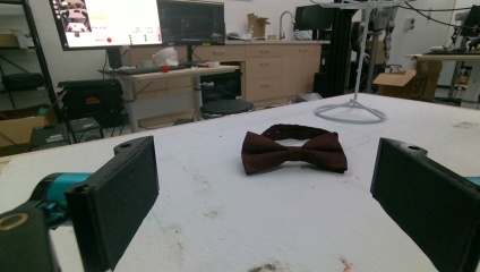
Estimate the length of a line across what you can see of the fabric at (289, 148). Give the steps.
Physical span ≈ 12.0 cm
Endpoints: (242, 149), (342, 148)
Span in pixels = √((342 − 242)² + (149 − 148)²) = 100 px
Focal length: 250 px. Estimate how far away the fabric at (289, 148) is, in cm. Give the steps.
Depth = focal length × physical span / span in pixels = 250 × 12.0 / 100 = 30.0 cm
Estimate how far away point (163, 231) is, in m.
0.196
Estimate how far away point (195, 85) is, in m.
2.085
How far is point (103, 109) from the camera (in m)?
2.443
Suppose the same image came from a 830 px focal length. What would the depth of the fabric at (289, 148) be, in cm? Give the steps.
Depth = focal length × physical span / span in pixels = 830 × 12.0 / 100 = 99.6 cm
